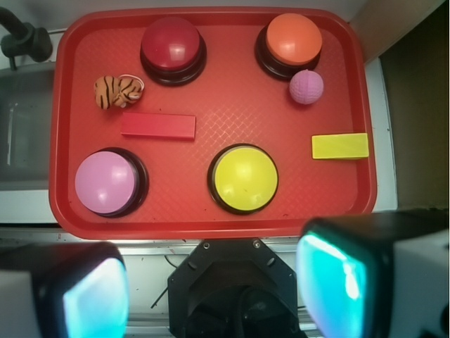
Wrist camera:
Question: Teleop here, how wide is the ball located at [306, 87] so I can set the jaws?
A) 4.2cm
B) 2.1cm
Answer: A) 4.2cm

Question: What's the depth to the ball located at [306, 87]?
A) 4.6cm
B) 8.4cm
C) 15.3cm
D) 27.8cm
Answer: D) 27.8cm

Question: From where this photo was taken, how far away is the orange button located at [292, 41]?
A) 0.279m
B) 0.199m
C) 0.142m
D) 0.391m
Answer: A) 0.279m

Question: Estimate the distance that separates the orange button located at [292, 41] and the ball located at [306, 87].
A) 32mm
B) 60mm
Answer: B) 60mm

